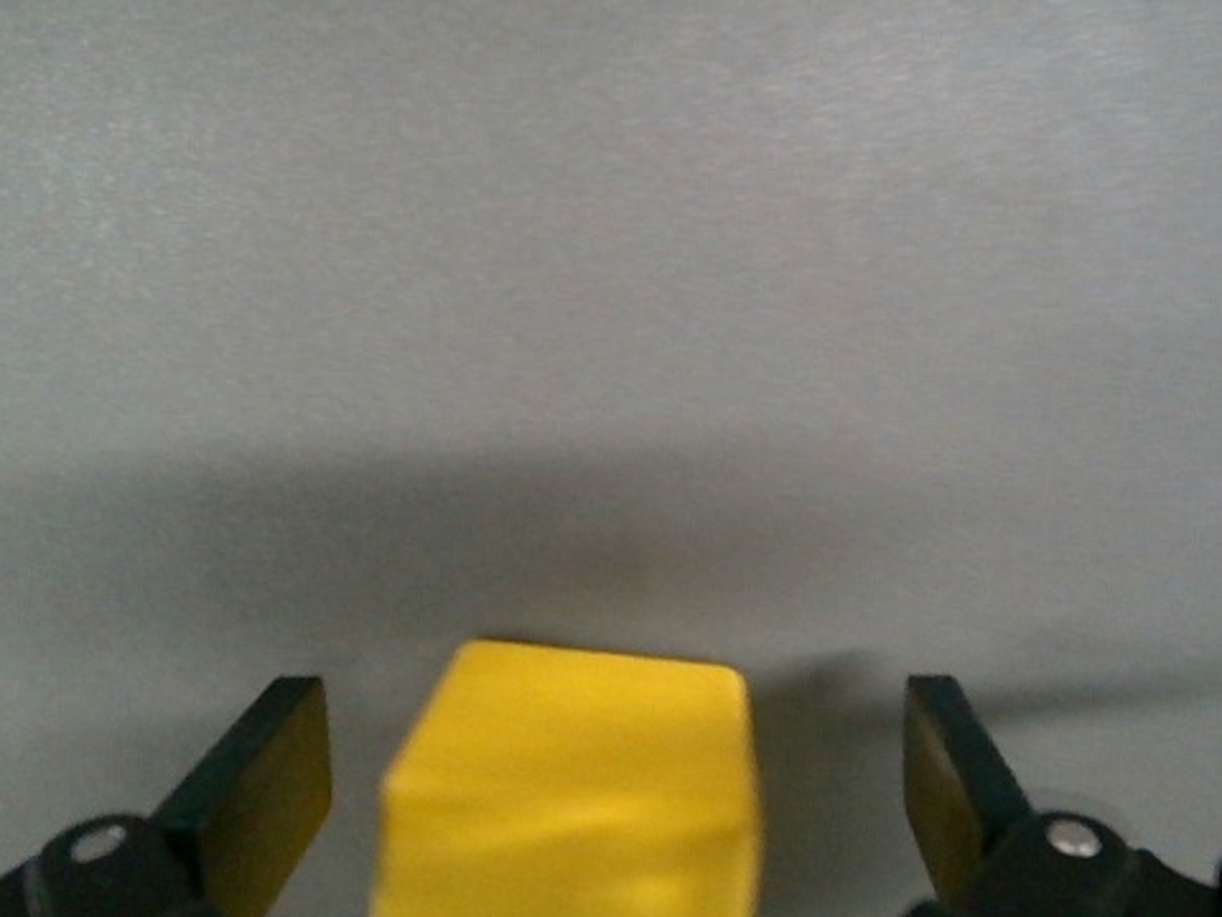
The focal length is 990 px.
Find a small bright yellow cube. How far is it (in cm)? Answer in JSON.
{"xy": [571, 816], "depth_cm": 11.6}
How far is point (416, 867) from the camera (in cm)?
11.5
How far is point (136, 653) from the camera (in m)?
0.168
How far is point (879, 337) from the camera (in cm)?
16.3
